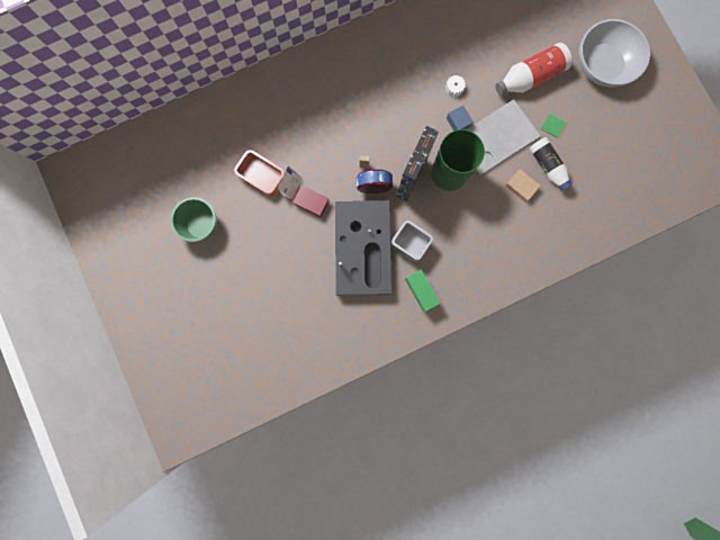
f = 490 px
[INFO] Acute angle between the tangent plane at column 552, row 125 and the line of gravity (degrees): 90°
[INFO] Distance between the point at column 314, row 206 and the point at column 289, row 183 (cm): 7.9 cm
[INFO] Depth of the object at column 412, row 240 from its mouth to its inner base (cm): 4.6 cm
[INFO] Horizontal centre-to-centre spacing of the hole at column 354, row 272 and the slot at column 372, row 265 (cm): 4.4 cm
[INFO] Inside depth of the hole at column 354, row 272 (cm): 0.8 cm
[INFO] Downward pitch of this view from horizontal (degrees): 84°
